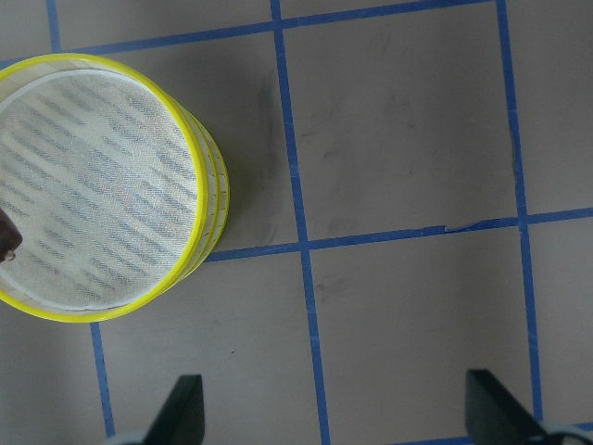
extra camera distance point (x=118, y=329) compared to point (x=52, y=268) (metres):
0.09
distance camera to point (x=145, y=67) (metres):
0.46
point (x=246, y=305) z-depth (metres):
0.47
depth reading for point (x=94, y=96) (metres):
0.38
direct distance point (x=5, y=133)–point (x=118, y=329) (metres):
0.23
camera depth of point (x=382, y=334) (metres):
0.47
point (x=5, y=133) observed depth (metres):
0.38
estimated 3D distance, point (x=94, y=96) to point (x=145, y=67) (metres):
0.10
